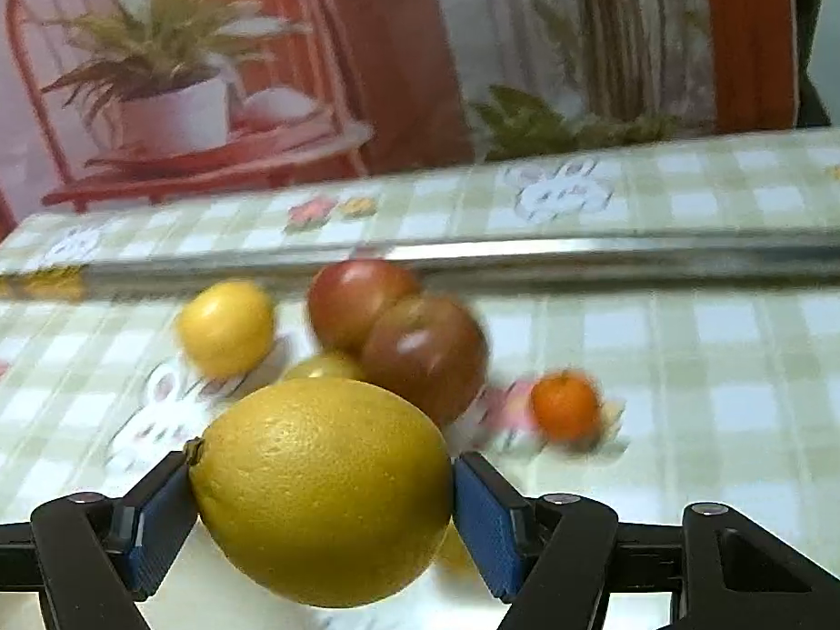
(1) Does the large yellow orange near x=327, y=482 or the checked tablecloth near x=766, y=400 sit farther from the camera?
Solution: The checked tablecloth is further.
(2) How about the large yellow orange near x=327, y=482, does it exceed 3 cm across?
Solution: Yes.
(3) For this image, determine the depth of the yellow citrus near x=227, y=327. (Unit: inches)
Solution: Approximately 15.4 in.
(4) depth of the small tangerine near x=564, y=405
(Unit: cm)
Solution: It's roughly 29.7 cm from the lens.
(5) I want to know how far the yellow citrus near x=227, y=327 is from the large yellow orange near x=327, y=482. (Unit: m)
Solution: Around 0.276 m, point to point.
